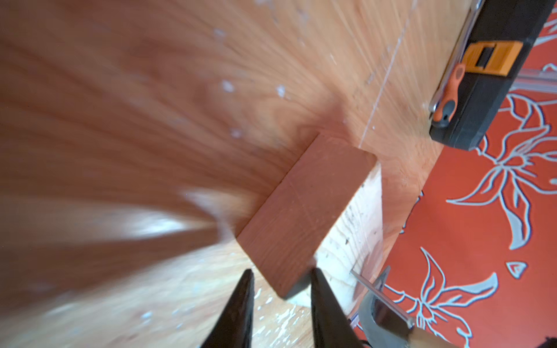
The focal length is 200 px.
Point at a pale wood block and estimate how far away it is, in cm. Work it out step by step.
Location: (316, 224)
Opposite edges: (277, 294), (379, 164)
Apparent size = √((379 - 277)² + (294 - 164)²) = 165 px
Physical size ≈ 7.7 cm
Distance from the camera = focal length · physical size / apparent size = 200 · 7.7 / 165 = 9.3 cm
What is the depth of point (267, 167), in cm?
10.4
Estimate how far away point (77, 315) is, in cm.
6.8
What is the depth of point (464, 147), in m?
0.324
